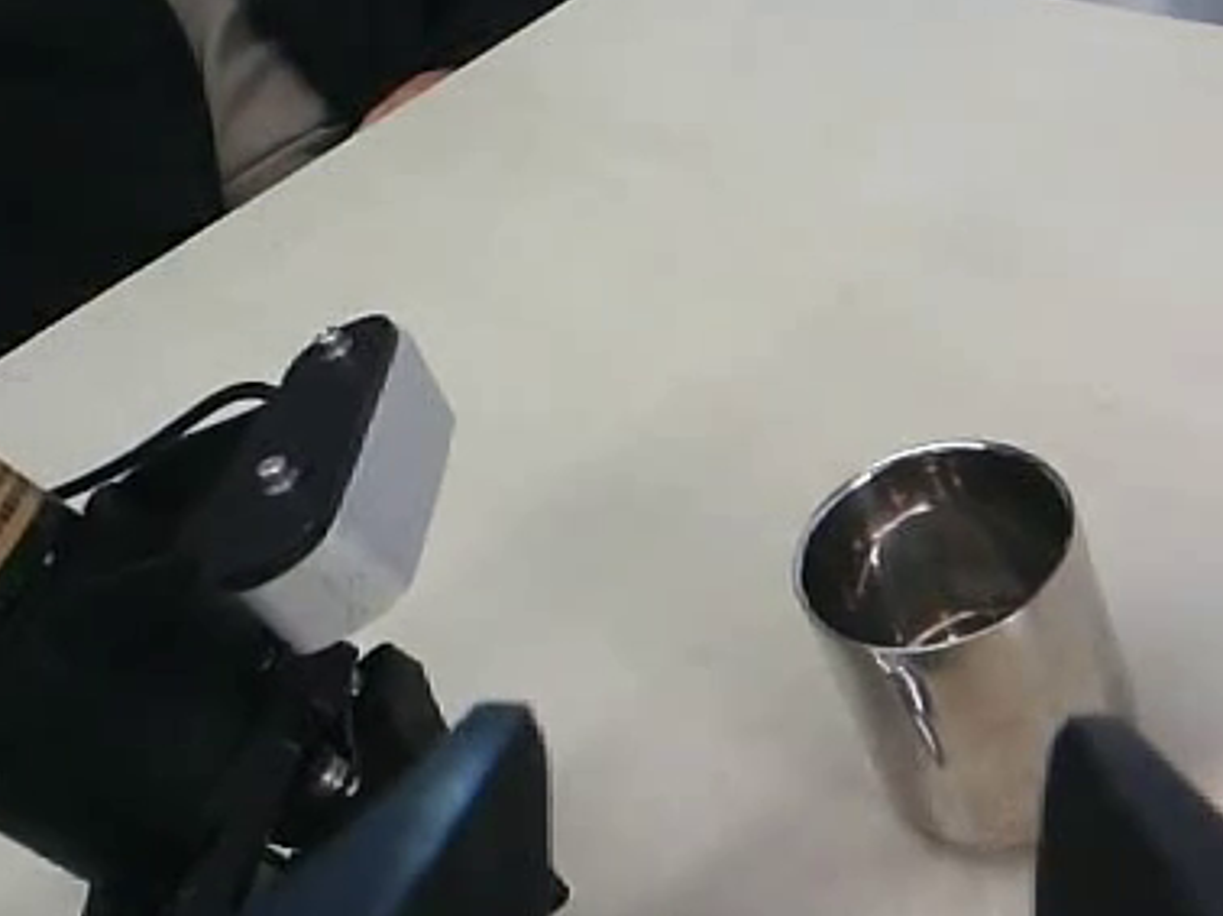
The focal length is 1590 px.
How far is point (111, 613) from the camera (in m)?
0.290
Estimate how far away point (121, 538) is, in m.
0.302
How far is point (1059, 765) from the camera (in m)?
0.112
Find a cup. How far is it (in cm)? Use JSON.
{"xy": [946, 584], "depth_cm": 38.0}
